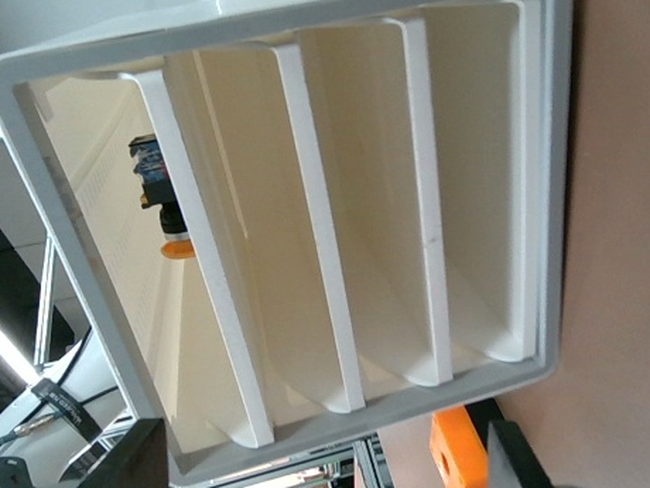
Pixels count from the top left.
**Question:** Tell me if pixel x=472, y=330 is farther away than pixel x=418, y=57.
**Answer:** Yep.

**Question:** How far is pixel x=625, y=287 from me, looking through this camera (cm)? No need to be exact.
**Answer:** Approximately 30 centimeters.

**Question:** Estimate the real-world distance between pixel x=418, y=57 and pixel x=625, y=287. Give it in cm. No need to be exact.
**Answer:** Approximately 17 centimeters.

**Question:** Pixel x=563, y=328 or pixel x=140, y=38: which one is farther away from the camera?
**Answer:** I think pixel x=563, y=328.

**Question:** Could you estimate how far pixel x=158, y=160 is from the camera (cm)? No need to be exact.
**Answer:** It's about 32 centimeters away.

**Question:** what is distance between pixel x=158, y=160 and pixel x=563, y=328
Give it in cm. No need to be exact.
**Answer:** Around 29 centimeters, point to point.

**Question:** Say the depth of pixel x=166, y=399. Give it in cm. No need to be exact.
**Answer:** Somewhere near 37 centimeters.

